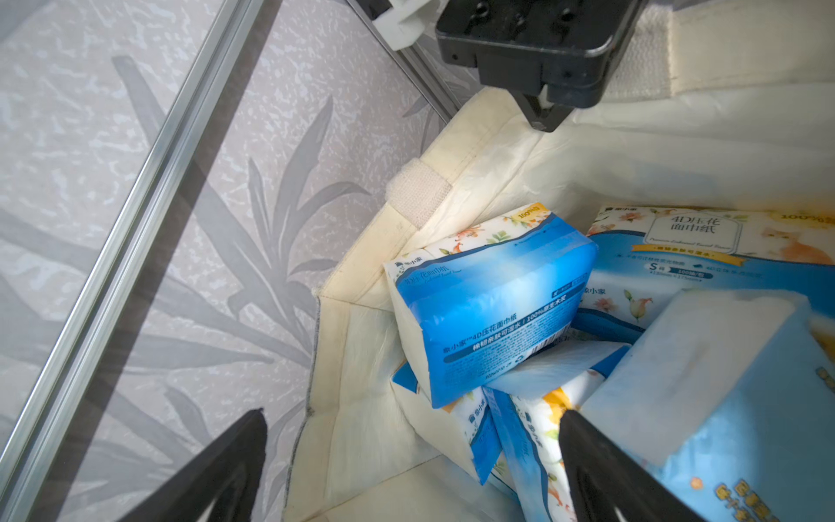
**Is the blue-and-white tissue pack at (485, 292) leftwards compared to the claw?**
No

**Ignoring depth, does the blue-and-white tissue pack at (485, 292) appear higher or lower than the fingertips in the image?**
Higher

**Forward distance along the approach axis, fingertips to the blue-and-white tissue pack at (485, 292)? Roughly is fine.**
3 in

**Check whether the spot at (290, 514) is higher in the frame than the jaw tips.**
No

